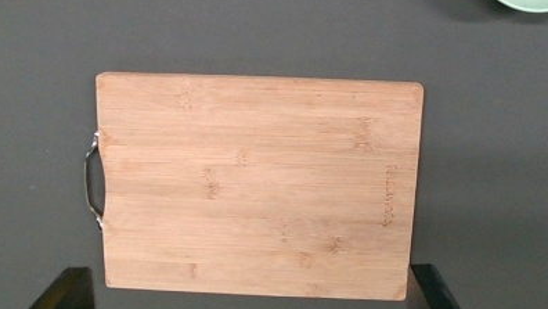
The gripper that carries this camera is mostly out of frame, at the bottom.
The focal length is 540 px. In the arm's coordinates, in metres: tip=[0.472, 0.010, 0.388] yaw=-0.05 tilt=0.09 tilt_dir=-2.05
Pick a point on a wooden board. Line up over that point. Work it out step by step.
Wooden board: pixel (249, 184)
Spot straight below the gripper: (291, 93)
Gap right in the image: about -0.045 m
Gap up in the image: about -0.097 m
Image right, in the arm's axes = (cos(yaw), sin(yaw)) = (cos(-0.05), sin(-0.05)) = (0.999, -0.050)
Image up, in the arm's axes = (-sin(yaw), cos(yaw)) = (0.050, 0.999)
Move = gap right * image right + gap up * image up = -0.045 * (0.999, -0.050) + (-0.097) * (0.050, 0.999) = (-0.050, -0.095) m
New position = tip + move = (0.472, 0.010) + (-0.050, -0.095) = (0.422, -0.085) m
Length of the move = sqrt((-0.050)^2 + (-0.095)^2) = 0.107 m
Lined up to begin with (within 0.02 m)? 0.107 >= 0.02, so no
